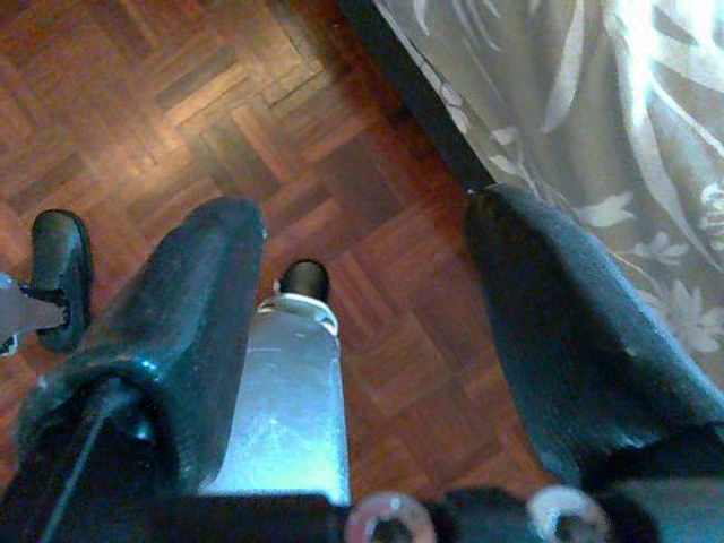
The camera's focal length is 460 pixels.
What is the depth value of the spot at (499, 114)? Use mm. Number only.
386

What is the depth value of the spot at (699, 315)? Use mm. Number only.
348

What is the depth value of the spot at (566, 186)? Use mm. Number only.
362

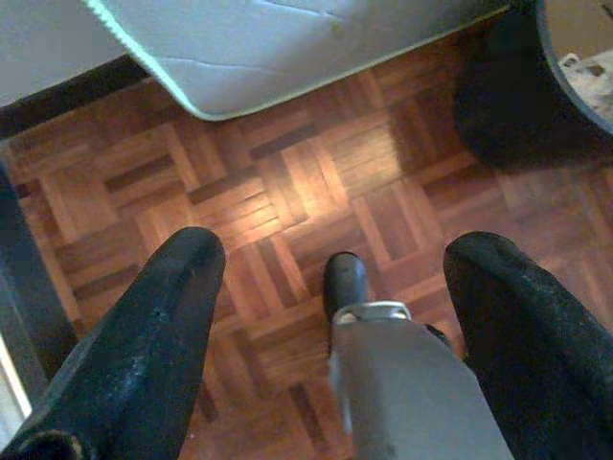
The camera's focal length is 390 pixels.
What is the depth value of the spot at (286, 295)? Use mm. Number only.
643

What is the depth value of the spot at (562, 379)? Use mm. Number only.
60

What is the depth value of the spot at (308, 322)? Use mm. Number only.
641

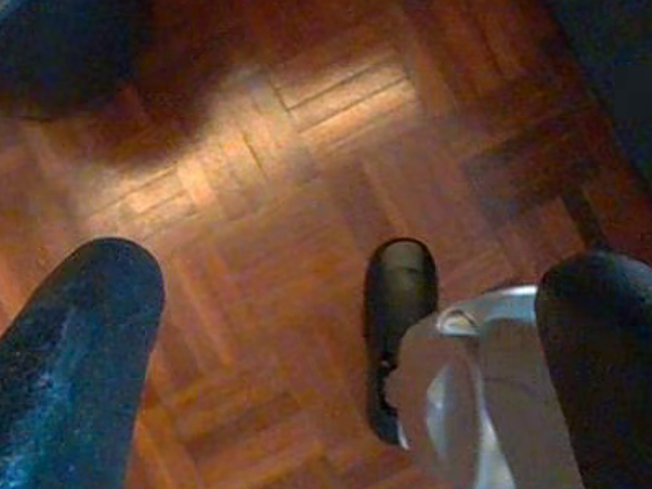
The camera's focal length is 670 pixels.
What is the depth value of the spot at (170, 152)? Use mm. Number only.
643

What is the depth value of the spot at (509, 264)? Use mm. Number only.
638

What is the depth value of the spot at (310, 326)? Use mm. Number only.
642

